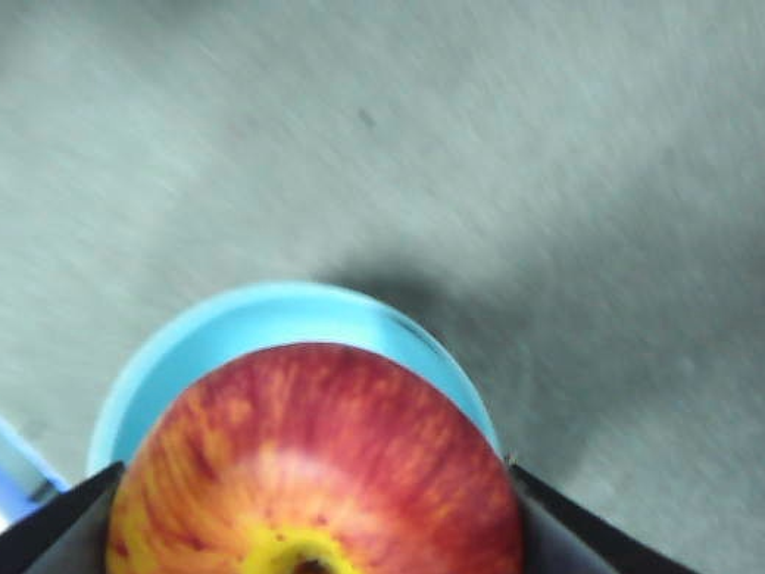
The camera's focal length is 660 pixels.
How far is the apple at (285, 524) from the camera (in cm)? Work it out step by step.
Physical size ≈ 6.5 cm
Edges: (109, 524), (520, 524)
Apparent size = 520 − 109 = 411 px
Distance from the camera = focal length × physical size / apparent size = 660 × 6.5 / 411 = 10.4 cm
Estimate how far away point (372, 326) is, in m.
0.225
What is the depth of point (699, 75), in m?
0.229
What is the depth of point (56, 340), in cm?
26.5
